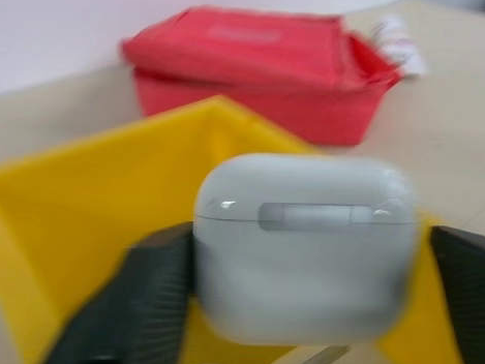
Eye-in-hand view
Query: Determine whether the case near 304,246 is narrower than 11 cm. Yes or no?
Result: yes
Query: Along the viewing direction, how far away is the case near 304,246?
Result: About 8.8 cm.
